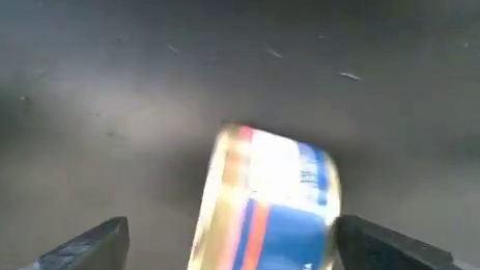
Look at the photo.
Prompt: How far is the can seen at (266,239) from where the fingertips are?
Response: 0.010m

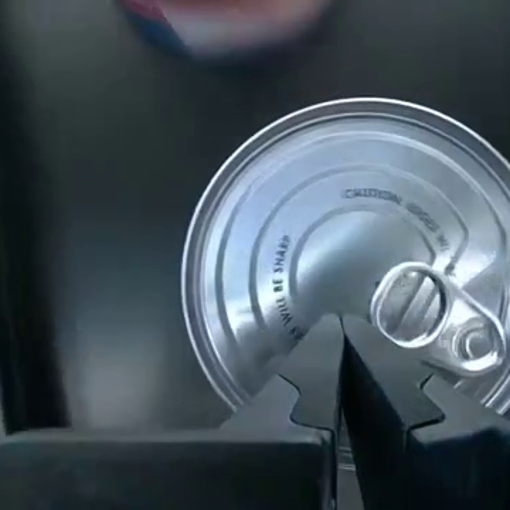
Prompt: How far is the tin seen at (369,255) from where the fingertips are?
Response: 0.022m

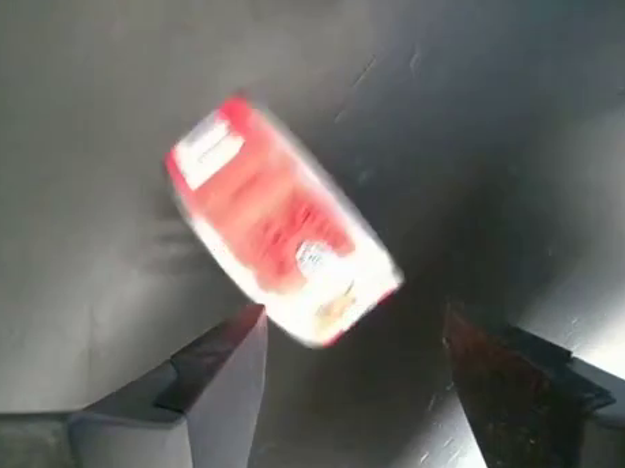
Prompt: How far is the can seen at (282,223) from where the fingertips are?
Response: 0.032m

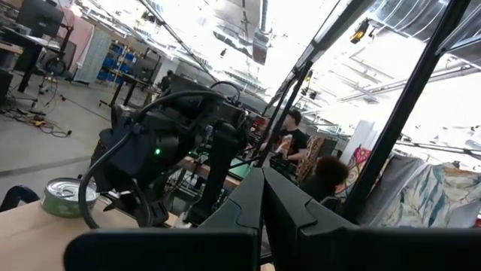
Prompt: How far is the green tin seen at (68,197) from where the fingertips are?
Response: 0.436m

